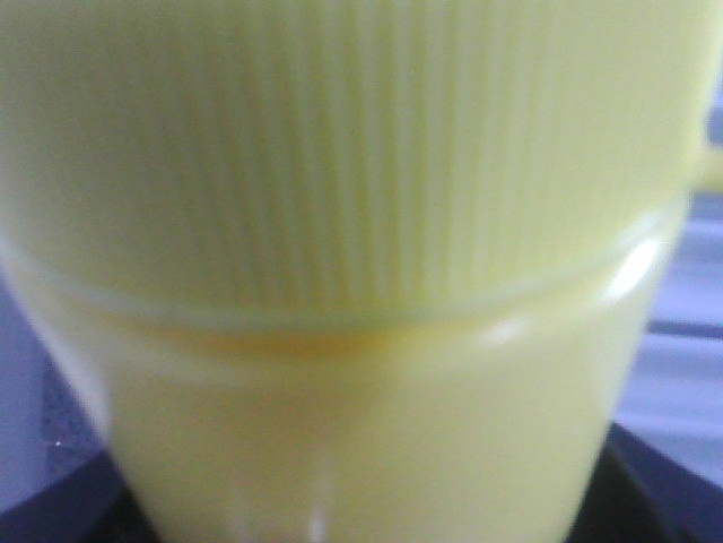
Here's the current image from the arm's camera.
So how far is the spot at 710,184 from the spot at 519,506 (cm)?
They're about 19.0 centimeters apart.
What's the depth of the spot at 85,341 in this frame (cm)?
I'd estimate 6.6 centimeters.
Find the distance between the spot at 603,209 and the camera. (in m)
I'd estimate 0.078 meters.
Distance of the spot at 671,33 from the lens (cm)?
Its depth is about 7.4 centimeters.
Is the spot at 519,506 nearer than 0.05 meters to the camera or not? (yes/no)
No
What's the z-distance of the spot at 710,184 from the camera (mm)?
The camera is 210 millimeters from the spot at 710,184.
